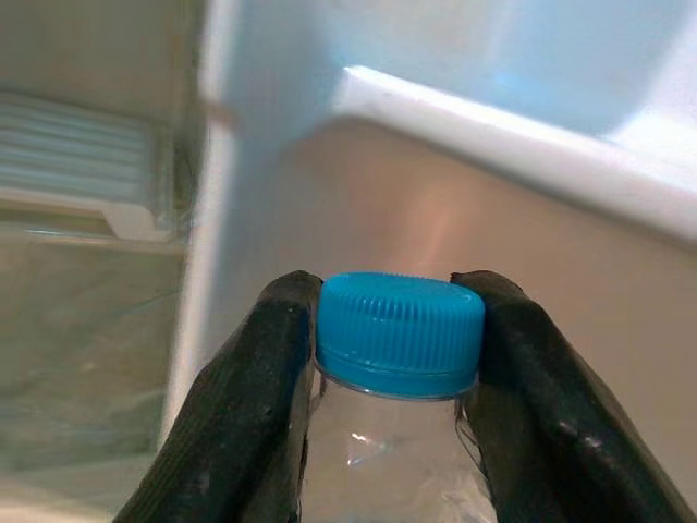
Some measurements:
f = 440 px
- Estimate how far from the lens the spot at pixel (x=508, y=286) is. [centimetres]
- roughly 8.5 centimetres
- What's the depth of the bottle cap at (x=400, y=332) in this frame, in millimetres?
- roughly 72 millimetres
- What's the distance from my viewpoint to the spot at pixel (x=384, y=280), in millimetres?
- roughly 82 millimetres
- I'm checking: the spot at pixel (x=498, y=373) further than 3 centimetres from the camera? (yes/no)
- yes
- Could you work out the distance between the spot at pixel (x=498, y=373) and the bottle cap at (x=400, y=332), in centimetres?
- roughly 1.8 centimetres
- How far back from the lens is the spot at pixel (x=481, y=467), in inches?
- roughly 3.2 inches
